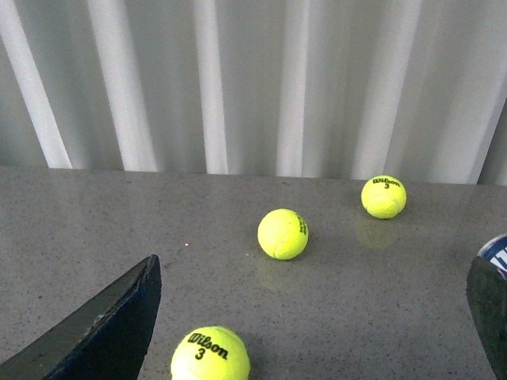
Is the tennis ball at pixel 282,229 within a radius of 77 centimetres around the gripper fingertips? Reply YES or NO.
YES

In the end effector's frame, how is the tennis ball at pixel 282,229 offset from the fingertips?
left 0.1 centimetres, down 20.7 centimetres, forward 31.1 centimetres

